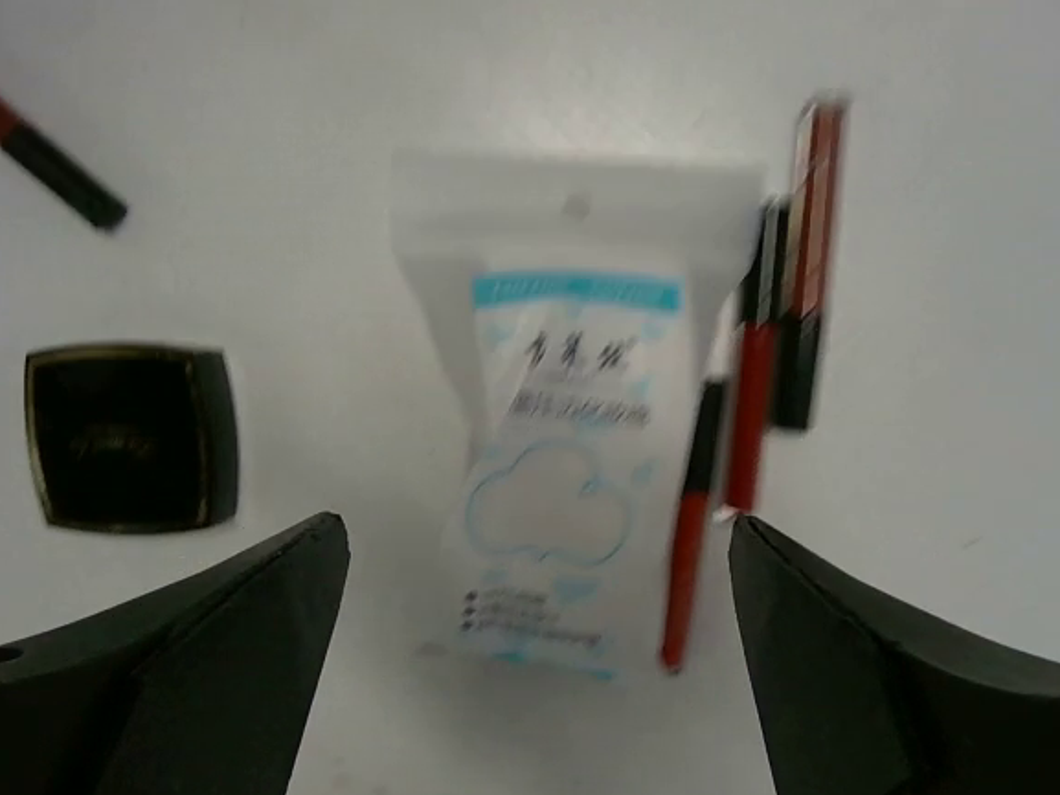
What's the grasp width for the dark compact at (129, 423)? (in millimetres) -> 69
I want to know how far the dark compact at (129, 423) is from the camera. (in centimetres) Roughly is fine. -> 24
